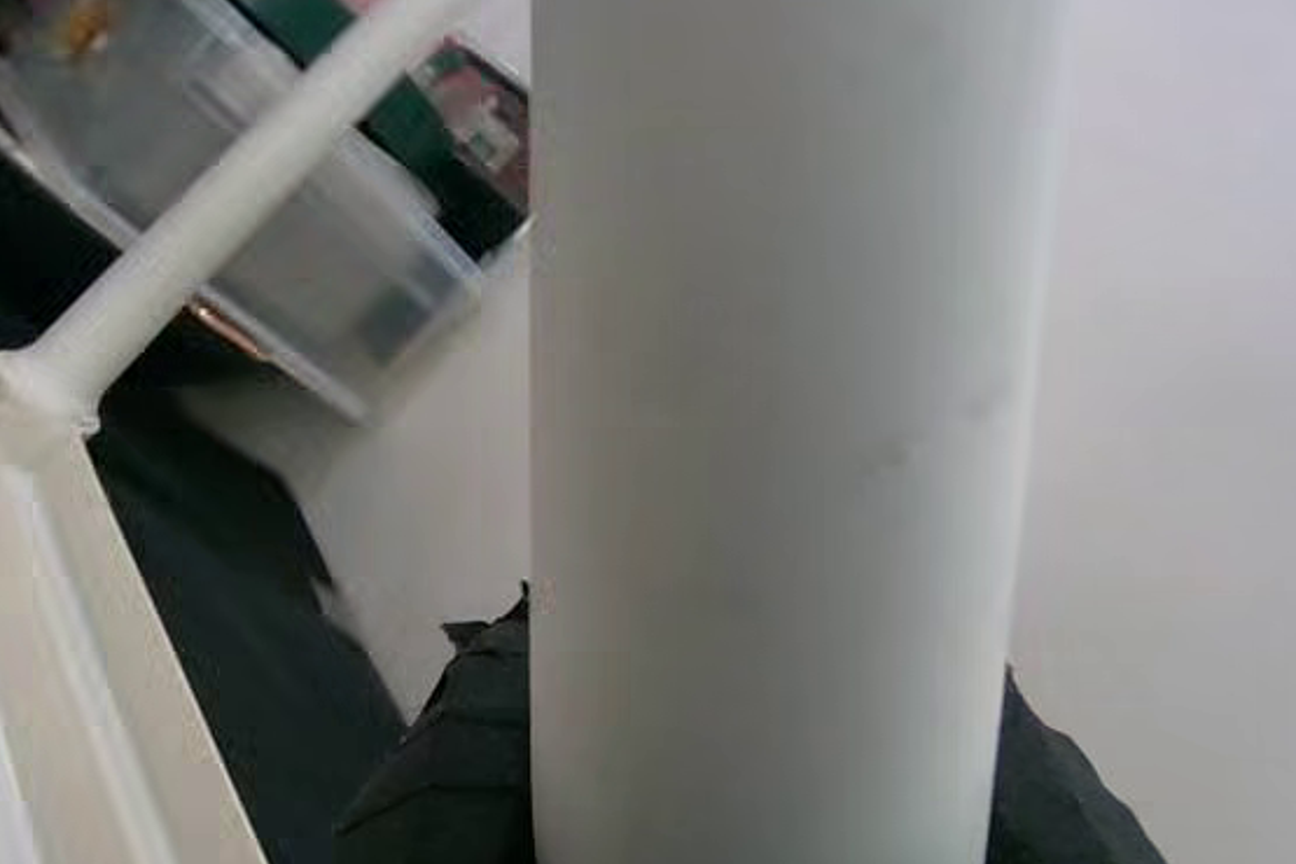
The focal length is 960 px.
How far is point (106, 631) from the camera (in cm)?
39.1
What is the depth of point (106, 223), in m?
0.541
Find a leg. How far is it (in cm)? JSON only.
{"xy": [785, 517], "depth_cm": 5.4}
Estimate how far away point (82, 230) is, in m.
0.534
